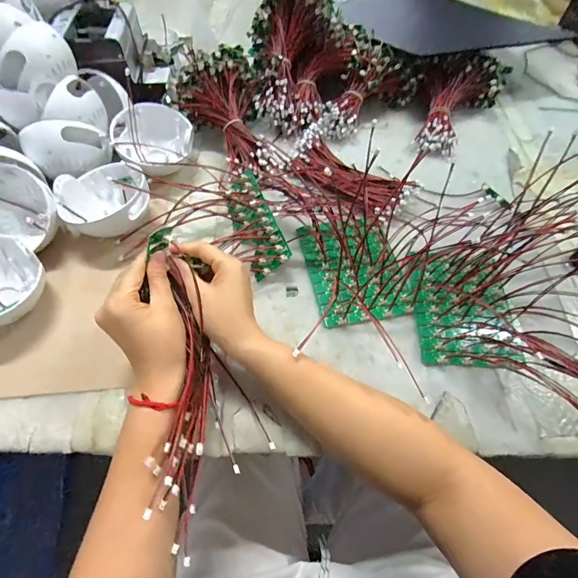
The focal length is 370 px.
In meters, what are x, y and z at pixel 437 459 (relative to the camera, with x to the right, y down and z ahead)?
(0.130, 0.150, 0.324)

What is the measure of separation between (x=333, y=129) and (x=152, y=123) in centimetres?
29.5

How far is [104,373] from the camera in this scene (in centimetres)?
42.2

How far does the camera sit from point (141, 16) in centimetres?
76.2

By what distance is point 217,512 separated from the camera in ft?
1.696

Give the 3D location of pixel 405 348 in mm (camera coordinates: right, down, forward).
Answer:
(146, 75, 462)

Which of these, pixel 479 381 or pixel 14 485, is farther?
pixel 14 485

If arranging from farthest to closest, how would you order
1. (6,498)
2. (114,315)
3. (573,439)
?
(6,498), (573,439), (114,315)

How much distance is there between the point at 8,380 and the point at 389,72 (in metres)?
0.748

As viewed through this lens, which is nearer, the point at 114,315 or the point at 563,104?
the point at 114,315

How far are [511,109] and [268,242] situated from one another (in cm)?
57.6

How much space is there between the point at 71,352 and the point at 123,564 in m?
0.235

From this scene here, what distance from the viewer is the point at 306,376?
356mm

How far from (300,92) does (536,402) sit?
57.5 cm

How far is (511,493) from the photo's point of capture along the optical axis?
314 mm

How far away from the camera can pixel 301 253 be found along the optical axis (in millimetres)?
523

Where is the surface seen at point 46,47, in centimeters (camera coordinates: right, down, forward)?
(-30.9, -30.7, 46.9)

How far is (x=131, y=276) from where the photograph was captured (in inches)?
13.64

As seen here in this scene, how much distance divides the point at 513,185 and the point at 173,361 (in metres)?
0.616

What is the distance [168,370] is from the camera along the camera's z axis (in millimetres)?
349

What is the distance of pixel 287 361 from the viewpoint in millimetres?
361

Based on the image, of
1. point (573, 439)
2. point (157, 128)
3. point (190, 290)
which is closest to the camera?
point (190, 290)

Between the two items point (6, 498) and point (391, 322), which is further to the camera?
point (6, 498)
